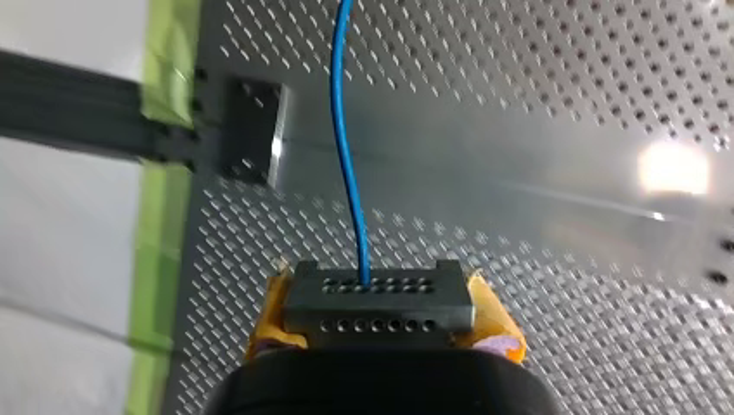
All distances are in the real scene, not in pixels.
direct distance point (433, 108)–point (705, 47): 0.221 metres
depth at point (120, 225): 0.545 metres
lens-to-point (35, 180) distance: 0.552 metres
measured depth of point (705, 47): 0.419 metres
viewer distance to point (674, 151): 0.440 metres
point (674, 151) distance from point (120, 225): 0.530 metres
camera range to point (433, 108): 0.465 metres
